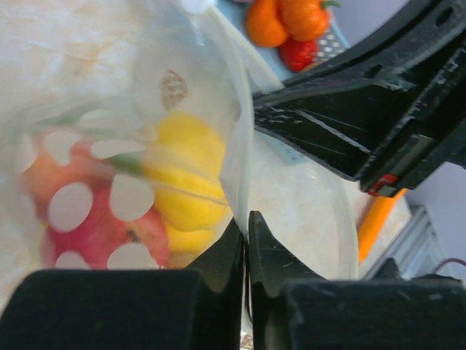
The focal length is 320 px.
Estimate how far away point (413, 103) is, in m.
0.14
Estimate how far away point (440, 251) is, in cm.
77.3
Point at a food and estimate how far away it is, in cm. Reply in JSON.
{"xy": [298, 52], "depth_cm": 49.8}
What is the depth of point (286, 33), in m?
0.47
